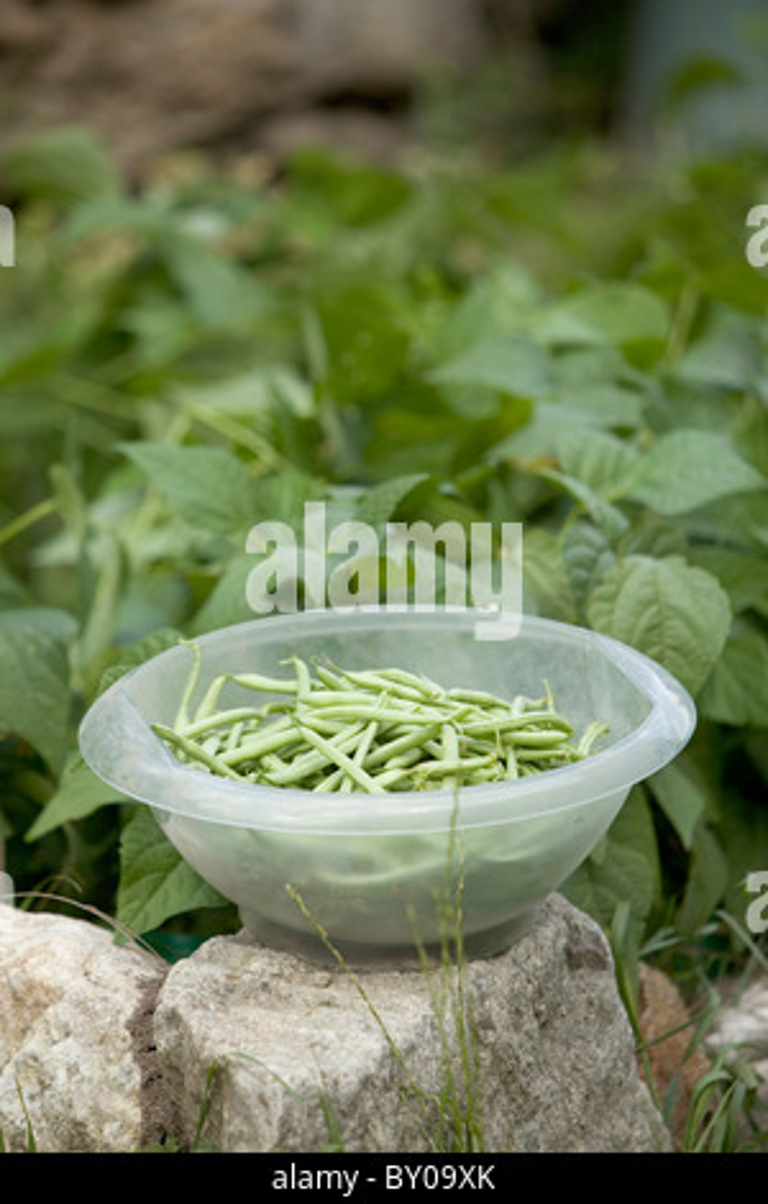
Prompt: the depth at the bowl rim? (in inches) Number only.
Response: 37.6

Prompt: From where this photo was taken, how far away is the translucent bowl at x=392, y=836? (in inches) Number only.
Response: 38.0

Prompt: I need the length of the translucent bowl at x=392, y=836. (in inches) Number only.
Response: 10.2

